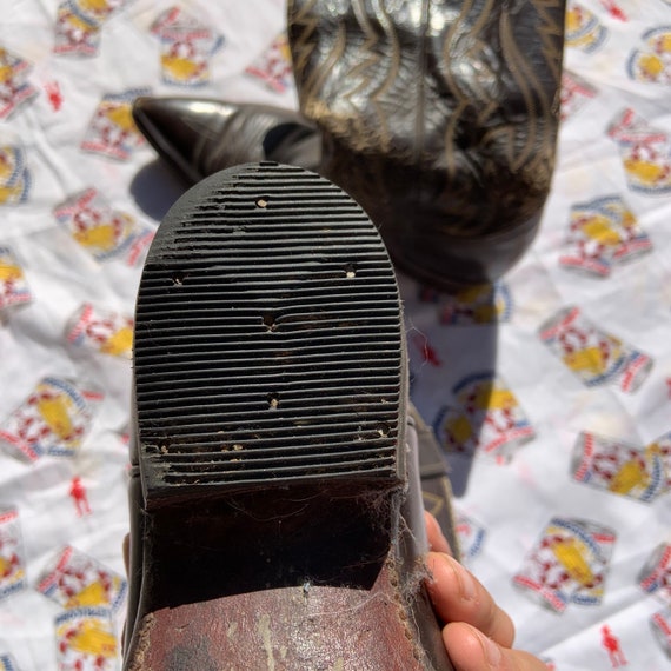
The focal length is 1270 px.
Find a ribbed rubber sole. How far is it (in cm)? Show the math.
Position in the image: (266, 340)
Opposite edges: (252, 489), (280, 166)
Apparent span = sqrt((280 - 252)^2 + (489 - 166)^2) = 324 px
Actual span ≈ 7.7 cm
Distance = focal length * actual span / apparent span = 1270 * 7.7 / 324 = 30.2 cm
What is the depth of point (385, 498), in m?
0.31
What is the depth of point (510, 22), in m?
0.40
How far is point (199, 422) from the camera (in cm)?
29.8
